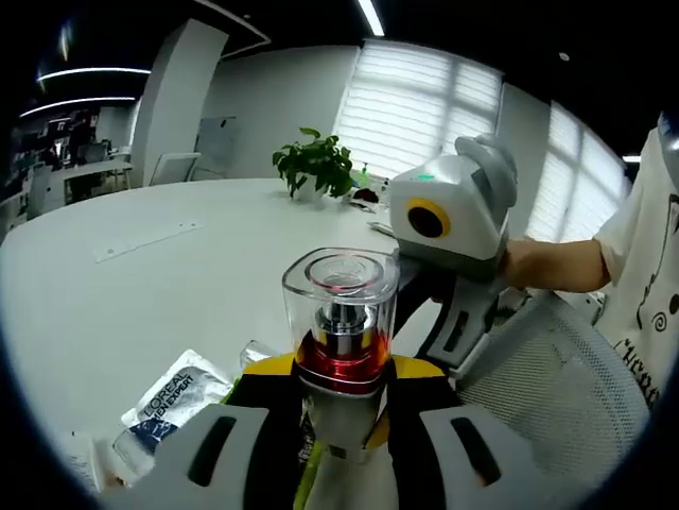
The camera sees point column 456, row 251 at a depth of 4.8 inches.
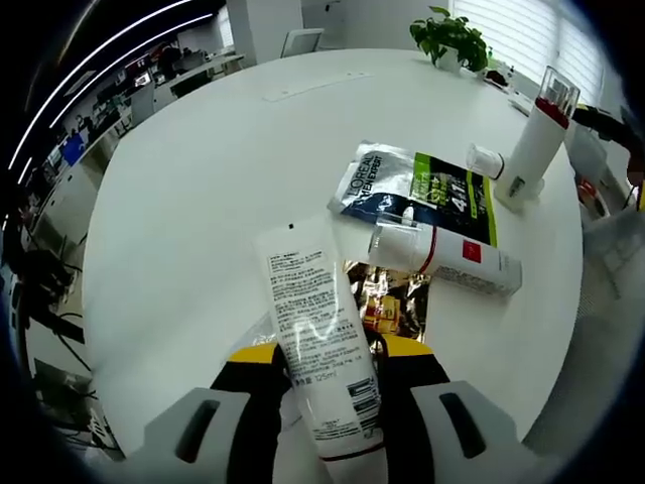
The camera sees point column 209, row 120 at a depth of 12.7 inches.
